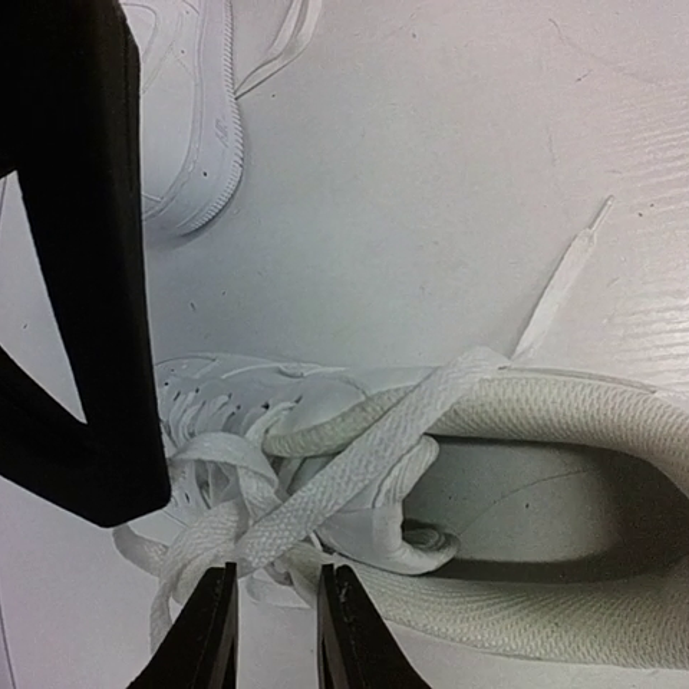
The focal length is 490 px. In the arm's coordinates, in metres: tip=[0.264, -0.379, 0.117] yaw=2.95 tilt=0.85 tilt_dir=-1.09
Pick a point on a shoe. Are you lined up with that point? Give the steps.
Shoe: at (191, 122)
Where the gripper would land if it went straight down: (312, 570)
Offset right in the picture: about -0.105 m
Offset up in the picture: about 0.188 m
Picture right, in the arm's axes = (cos(yaw), sin(yaw)) = (cos(2.95), sin(2.95)) = (-0.982, 0.190)
Picture up, in the arm's axes = (-sin(yaw), cos(yaw)) = (-0.190, -0.982)
Move = offset right * picture right + offset up * picture up = -0.105 * (-0.982, 0.190) + 0.188 * (-0.190, -0.982) = (0.067, -0.205) m
Target = tip + move = (0.264, -0.379) + (0.067, -0.205) = (0.331, -0.584) m
Distance to move = sqrt(0.067^2 + (-0.205)^2) = 0.216 m
Lined up (within 0.02 m)? 0.216 >= 0.02, so no
